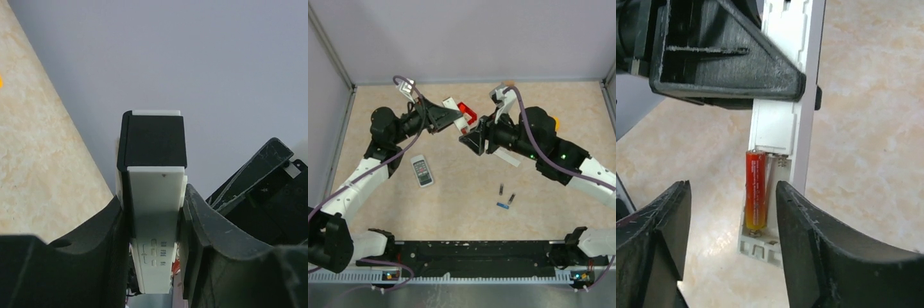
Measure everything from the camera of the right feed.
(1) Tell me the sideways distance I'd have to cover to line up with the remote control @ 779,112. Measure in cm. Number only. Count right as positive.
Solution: 2.5
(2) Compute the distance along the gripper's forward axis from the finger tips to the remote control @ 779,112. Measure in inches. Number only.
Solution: 1.3
